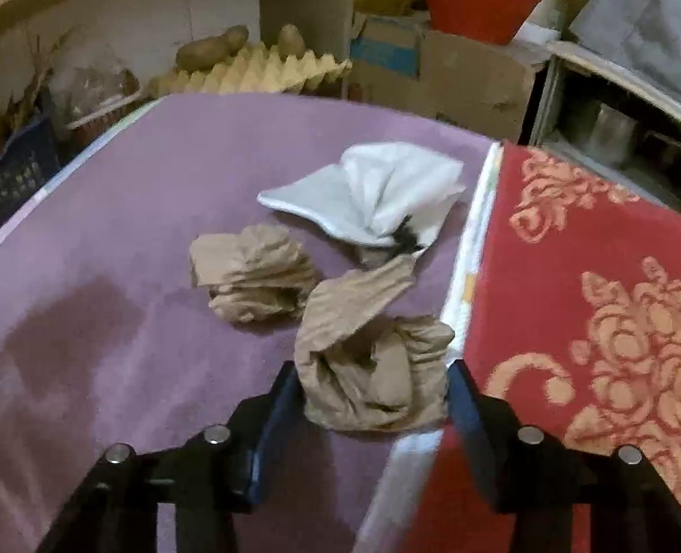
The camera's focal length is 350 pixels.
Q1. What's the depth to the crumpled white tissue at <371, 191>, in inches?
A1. The camera is 6.3in from the crumpled white tissue at <371, 191>.

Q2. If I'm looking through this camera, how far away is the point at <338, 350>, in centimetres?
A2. Estimated at 11.1cm.

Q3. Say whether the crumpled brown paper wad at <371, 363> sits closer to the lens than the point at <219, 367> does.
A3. Yes

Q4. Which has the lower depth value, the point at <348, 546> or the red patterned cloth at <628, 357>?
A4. The point at <348, 546> is nearer.

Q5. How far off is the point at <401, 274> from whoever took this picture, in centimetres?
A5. Looks like 11.1cm.

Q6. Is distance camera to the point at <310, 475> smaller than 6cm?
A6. No

